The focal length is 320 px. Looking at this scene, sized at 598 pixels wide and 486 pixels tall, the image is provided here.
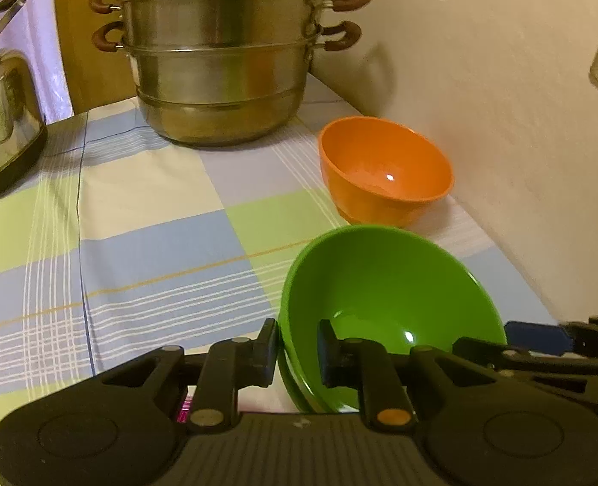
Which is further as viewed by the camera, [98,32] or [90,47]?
[90,47]

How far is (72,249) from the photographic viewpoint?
0.939 ft

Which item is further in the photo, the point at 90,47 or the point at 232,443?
the point at 90,47

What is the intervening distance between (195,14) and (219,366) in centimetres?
35.1

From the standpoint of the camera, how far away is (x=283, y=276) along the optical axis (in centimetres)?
29.8

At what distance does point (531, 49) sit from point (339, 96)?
406 mm

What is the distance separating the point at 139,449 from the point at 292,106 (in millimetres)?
450

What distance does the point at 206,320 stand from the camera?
261 mm

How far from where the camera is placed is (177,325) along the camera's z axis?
254mm

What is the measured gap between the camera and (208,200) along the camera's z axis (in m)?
0.353

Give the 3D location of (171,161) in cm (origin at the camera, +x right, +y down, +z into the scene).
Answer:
(-16.8, -10.8, 39.0)

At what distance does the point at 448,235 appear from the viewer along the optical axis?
0.360 metres

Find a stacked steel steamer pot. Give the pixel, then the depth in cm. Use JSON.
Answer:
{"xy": [219, 63], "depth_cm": 31.8}

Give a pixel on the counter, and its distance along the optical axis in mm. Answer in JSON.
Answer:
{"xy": [138, 251], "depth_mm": 296}

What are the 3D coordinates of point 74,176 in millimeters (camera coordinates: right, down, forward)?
(-312, -93, 357)

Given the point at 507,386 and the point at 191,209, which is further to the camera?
the point at 191,209

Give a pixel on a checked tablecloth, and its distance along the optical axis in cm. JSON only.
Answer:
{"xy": [108, 217], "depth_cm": 32.0}

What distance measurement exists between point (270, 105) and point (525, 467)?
1.397ft

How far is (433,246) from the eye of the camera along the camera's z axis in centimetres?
20.9

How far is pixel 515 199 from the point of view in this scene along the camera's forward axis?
1.078 ft
